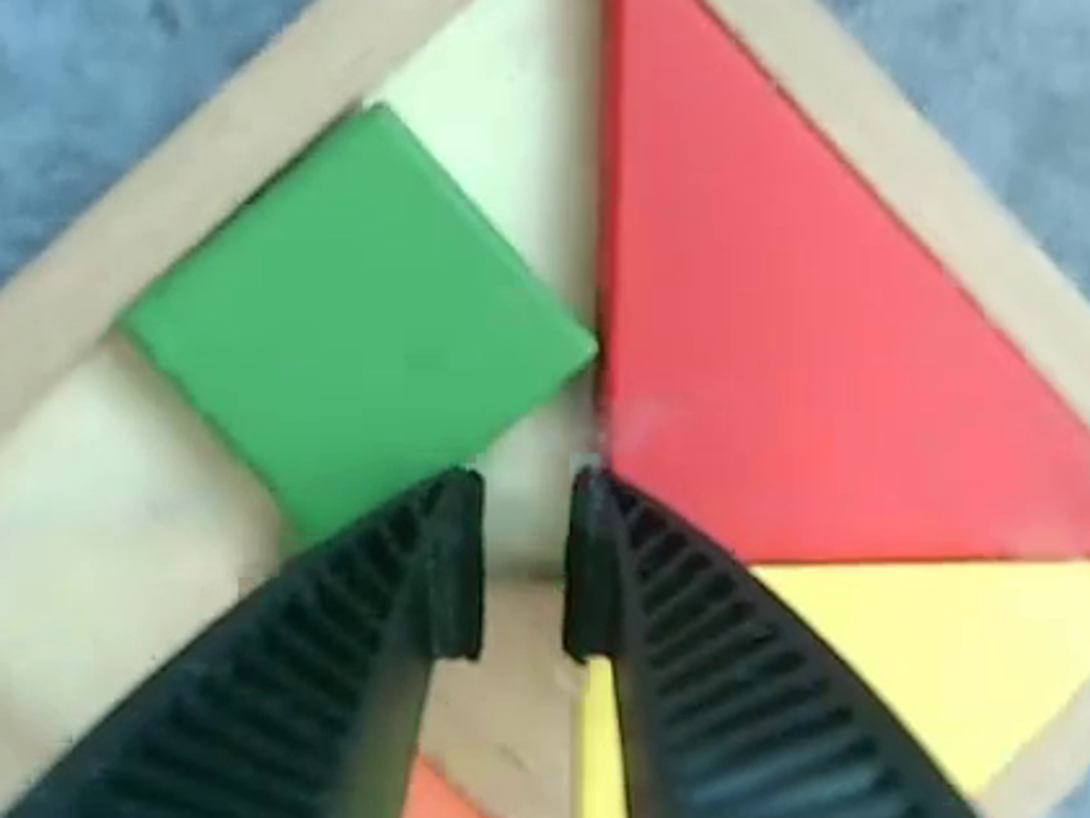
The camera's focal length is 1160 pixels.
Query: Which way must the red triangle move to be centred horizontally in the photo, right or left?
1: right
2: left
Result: 2
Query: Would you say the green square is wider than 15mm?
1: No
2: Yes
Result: 2
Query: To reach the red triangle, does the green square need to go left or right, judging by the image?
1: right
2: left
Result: 1
